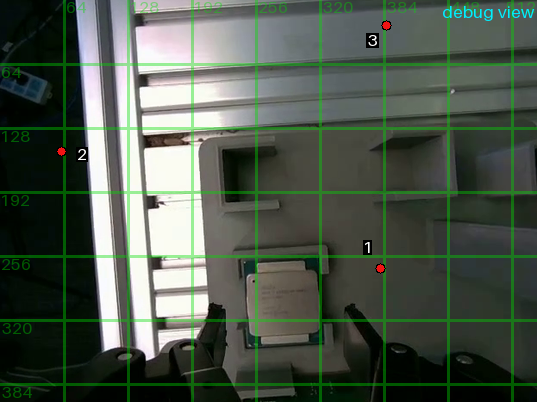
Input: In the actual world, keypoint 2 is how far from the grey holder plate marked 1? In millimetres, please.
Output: 1110 mm
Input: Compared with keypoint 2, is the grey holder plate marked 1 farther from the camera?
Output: no
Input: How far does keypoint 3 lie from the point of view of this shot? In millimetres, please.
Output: 222 mm
